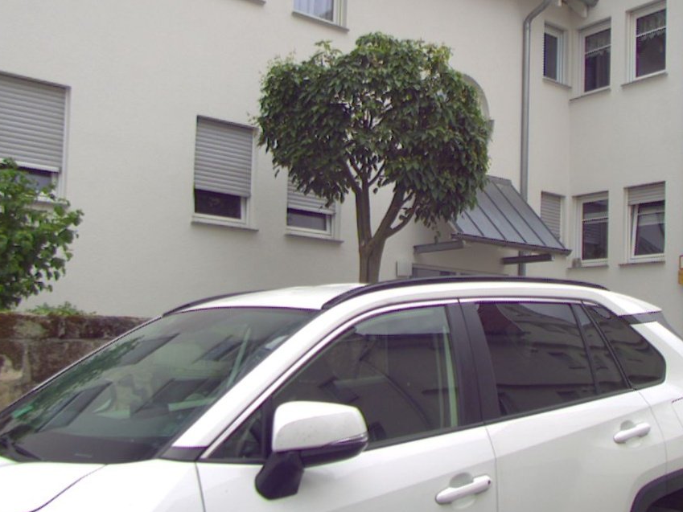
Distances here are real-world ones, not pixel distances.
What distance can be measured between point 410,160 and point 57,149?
374 centimetres

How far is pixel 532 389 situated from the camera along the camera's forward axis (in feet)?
12.2

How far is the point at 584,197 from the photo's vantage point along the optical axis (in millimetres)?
13472

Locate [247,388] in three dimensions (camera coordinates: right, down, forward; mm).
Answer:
(-456, 619, 3831)

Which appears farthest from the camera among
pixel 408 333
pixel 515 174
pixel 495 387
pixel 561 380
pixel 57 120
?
pixel 515 174

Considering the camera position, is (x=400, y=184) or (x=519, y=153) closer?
(x=400, y=184)

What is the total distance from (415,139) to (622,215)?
603 centimetres

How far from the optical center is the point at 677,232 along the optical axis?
11.9 metres

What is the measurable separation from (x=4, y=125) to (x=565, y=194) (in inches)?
352

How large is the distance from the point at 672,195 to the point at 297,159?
635 centimetres

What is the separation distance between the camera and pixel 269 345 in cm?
240

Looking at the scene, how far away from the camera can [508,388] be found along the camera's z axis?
3798mm

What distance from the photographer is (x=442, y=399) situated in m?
4.16

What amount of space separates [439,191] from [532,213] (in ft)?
13.6

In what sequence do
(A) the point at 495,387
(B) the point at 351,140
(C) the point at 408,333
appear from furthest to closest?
(B) the point at 351,140, (A) the point at 495,387, (C) the point at 408,333

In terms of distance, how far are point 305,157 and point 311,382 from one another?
4980 millimetres

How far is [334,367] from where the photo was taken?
3.67m

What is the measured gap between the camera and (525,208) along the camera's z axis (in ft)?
39.5

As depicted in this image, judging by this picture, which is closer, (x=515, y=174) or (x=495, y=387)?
(x=495, y=387)

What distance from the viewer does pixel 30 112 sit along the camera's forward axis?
842 centimetres

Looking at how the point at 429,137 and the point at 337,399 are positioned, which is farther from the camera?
the point at 429,137

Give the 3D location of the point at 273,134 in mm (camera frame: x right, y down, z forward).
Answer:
(-757, -1281, 8883)

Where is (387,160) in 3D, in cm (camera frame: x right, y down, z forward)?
(46, -90, 796)
